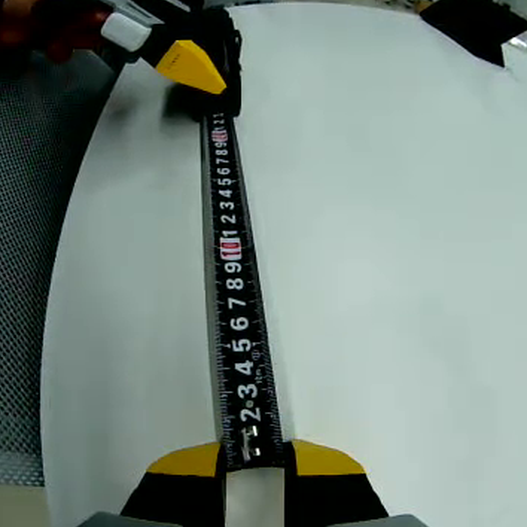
Operator: Give me the depth of the tape measure near (250, 433). Round it.
Robot: about 11cm
Operator: The tape measure near (250, 433): how wide? Round it.
Robot: about 2cm
